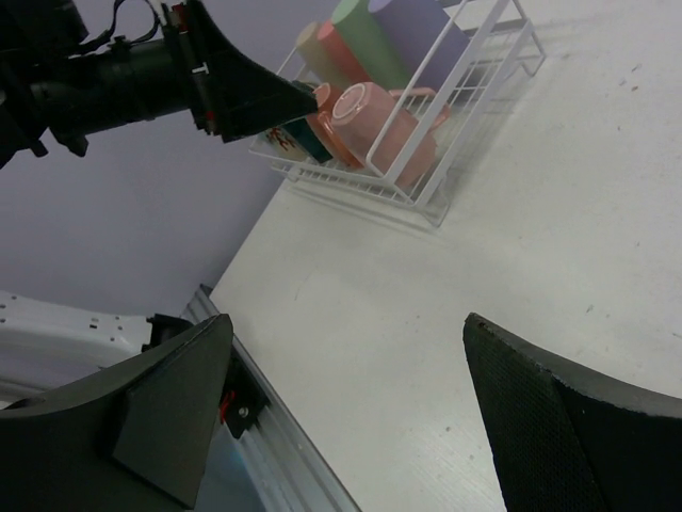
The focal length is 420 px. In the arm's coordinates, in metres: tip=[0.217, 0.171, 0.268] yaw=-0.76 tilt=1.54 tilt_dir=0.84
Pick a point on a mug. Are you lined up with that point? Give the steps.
Mug: at (327, 93)
Where the gripper would land if it went straight down: (584, 448)
Gap right in the picture ~ -0.125 m
Gap up in the picture ~ 0.409 m
Picture right, in the arm's axes = (cos(yaw), sin(yaw)) = (cos(-0.76), sin(-0.76)) = (0.725, -0.689)
Picture up, in the arm's axes = (-sin(yaw), cos(yaw)) = (0.689, 0.725)
Move = gap right * picture right + gap up * picture up = -0.125 * (0.725, -0.689) + 0.409 * (0.689, 0.725) = (0.191, 0.383) m
Goal = tip + move = (0.217, 0.171) + (0.191, 0.383) = (0.408, 0.554) m
Length of the move = sqrt(0.191**2 + 0.383**2) = 0.428 m
Lined up (within 0.02 m)? 0.428 >= 0.02, so no
